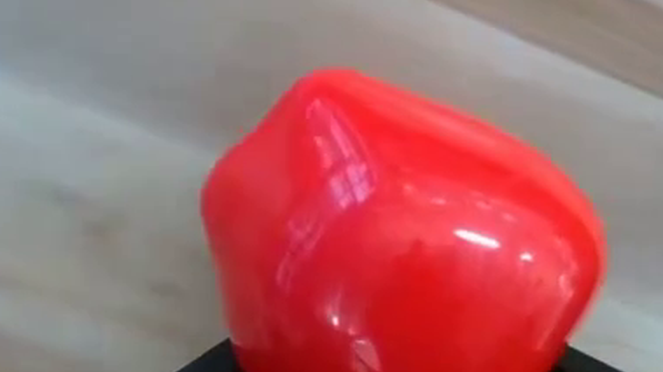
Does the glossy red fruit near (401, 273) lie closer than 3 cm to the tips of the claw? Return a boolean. false
